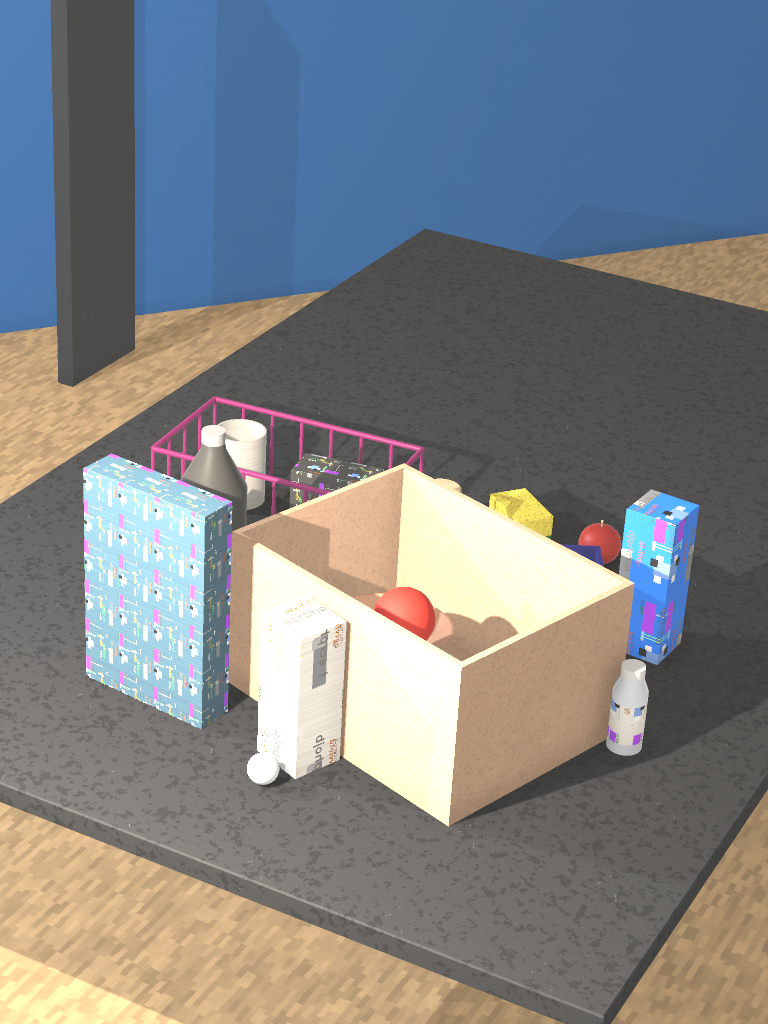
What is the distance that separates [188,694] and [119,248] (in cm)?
261.7

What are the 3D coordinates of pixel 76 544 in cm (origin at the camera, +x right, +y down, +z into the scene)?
(-43.6, 4.6, 309.2)

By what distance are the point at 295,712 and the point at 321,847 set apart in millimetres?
168

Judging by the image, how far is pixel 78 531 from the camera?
10.255 feet

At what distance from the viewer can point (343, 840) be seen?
8.269 feet

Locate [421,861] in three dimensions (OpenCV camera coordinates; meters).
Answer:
(0.043, 0.399, 2.494)

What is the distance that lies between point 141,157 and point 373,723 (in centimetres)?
299.5

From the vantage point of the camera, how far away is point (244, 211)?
5.51 metres

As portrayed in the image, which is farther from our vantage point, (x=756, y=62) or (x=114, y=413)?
(x=756, y=62)

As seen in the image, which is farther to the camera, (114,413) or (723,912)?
(114,413)

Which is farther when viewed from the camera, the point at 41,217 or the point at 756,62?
the point at 756,62

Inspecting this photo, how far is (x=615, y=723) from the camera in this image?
2688 mm

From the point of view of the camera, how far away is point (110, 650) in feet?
9.02

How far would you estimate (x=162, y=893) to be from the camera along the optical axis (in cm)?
350.0

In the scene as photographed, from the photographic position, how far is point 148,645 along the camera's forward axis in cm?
270.2

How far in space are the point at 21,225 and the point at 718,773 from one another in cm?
306.2

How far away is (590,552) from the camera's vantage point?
3.05 metres

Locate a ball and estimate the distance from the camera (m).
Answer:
(263, 768), 2.585 m
